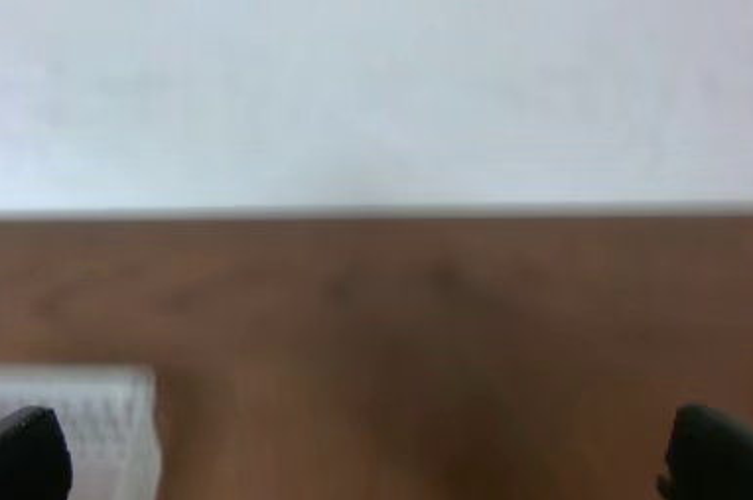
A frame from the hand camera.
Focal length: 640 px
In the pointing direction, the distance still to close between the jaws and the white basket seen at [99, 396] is 0.23 meters.
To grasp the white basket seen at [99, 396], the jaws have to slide left.
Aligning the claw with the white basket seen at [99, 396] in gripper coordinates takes 0.15 meters left and 0.18 meters down.
